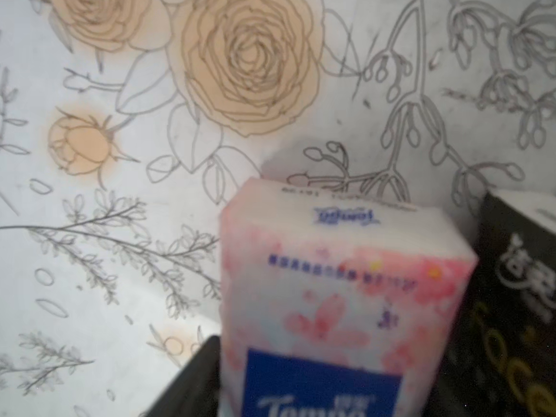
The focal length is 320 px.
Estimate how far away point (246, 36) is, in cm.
8.1
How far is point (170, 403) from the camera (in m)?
0.07
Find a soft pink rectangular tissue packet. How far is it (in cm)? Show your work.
Pixel: (308, 262)
Edges: (222, 317), (452, 320)
Apparent size = √((452 - 222)² + (320 - 317)²) = 230 px
Actual size ≈ 4.7 cm
Depth = focal length × actual size / apparent size = 320 × 4.7 / 230 = 6.5 cm
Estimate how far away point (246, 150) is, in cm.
8.9
